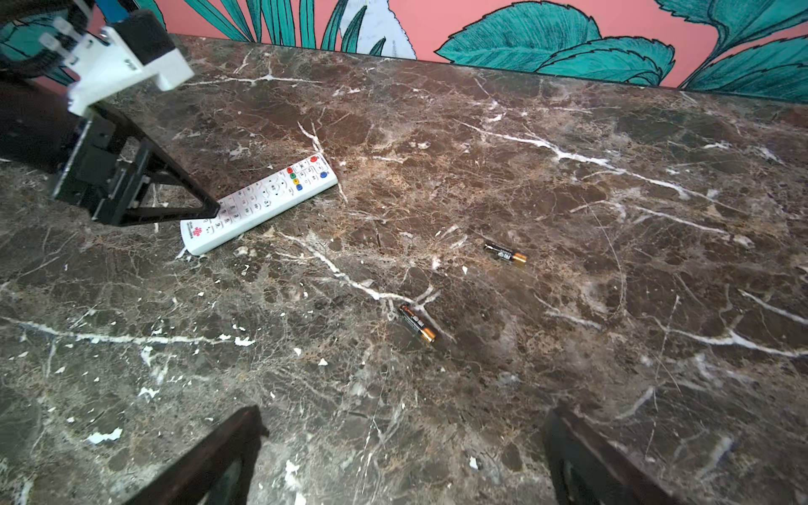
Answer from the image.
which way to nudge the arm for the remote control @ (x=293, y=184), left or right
left
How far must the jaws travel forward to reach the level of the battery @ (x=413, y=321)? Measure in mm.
~153 mm
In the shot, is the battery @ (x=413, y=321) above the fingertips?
yes
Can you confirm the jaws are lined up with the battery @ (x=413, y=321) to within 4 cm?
no
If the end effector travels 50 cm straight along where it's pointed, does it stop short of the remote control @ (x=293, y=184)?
no
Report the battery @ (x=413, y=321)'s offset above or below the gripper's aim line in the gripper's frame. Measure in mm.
80 mm down
